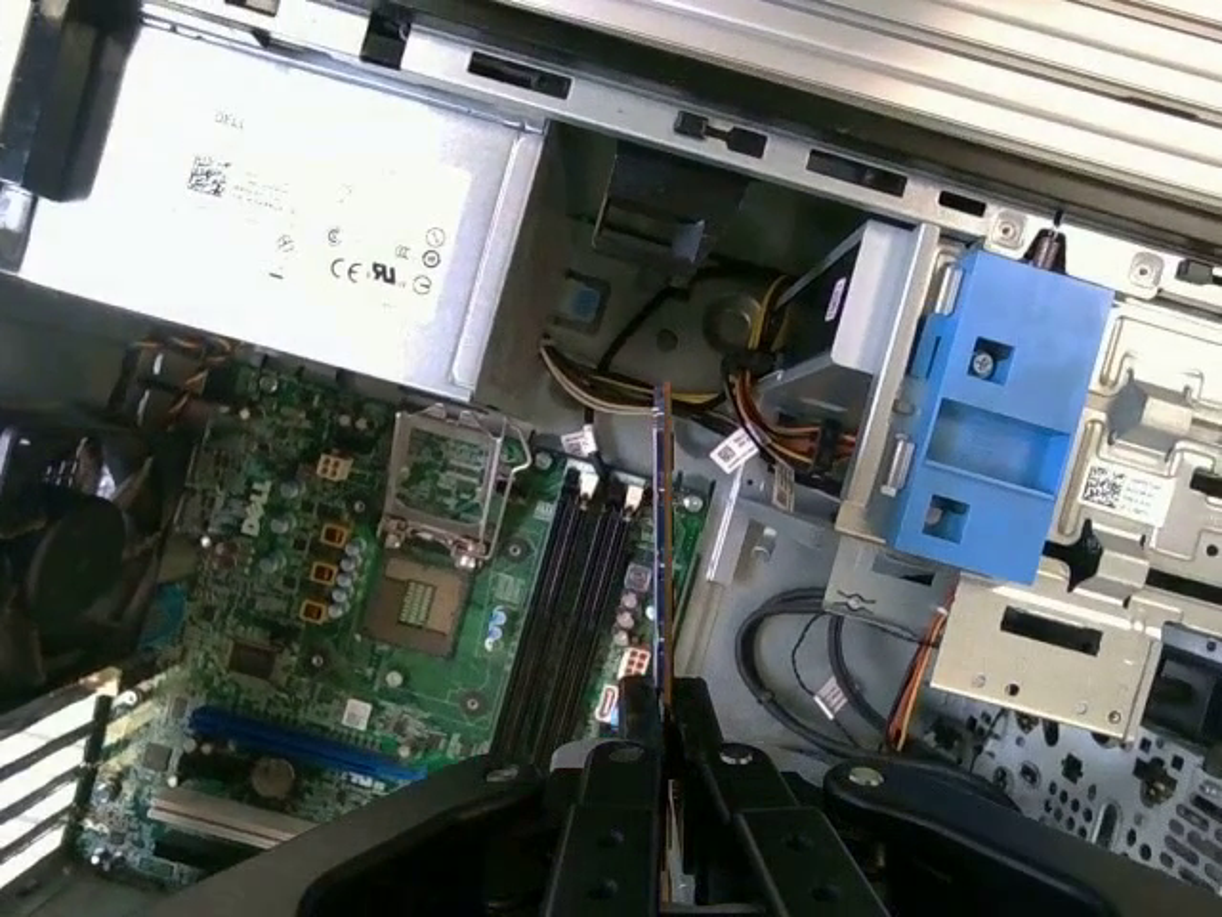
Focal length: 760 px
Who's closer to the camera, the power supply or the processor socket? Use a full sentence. Measured from the camera, the closer of the power supply and the processor socket is the power supply.
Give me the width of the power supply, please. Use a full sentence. The width across the power supply works out to 3.0 inches.
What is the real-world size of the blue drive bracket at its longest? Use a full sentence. The physical length of the blue drive bracket comes to roughly 3.2 inches.
